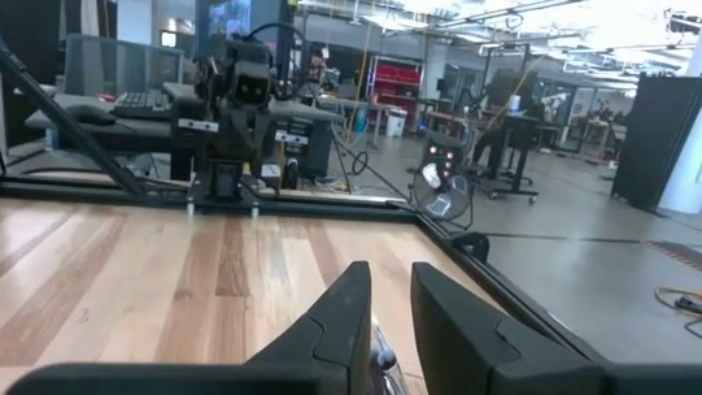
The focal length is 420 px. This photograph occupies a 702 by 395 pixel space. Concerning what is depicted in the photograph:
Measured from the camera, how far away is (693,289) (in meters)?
3.025

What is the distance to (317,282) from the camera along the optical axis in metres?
0.538

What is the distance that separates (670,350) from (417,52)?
13.557 ft

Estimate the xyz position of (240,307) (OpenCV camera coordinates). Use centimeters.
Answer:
(-12.0, 12.0, 45.9)

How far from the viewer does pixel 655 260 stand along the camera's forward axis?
3.556 m

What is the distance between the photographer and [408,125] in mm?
5248

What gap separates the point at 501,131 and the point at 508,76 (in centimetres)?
68.0

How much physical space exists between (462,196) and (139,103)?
298.4 cm

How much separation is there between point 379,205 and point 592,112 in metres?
5.438

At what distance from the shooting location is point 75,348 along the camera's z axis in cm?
35.7

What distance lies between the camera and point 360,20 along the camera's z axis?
510.7 centimetres

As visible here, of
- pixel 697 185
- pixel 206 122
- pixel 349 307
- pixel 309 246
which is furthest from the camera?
pixel 697 185

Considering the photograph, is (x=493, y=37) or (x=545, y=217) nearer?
(x=545, y=217)

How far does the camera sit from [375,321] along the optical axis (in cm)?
46.3

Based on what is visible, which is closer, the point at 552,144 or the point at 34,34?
the point at 34,34

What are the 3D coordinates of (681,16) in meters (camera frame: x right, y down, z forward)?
(3.789, -2.073, 4.821)

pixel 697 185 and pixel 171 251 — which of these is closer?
pixel 171 251

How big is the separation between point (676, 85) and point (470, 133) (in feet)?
7.921

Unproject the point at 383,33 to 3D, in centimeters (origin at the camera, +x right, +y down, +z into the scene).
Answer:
(39.6, -200.6, 517.7)

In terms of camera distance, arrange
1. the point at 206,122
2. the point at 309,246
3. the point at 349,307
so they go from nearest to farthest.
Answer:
the point at 349,307 < the point at 206,122 < the point at 309,246

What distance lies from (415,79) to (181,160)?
453.3 cm

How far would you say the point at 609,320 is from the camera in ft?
7.985

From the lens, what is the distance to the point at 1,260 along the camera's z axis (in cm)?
47.5
